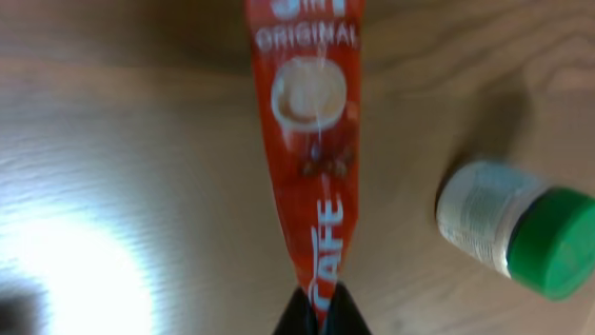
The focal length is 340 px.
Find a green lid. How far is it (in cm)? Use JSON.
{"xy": [562, 232], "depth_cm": 19.2}
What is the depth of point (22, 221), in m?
0.142
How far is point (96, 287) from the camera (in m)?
0.165
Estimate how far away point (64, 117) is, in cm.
13.6
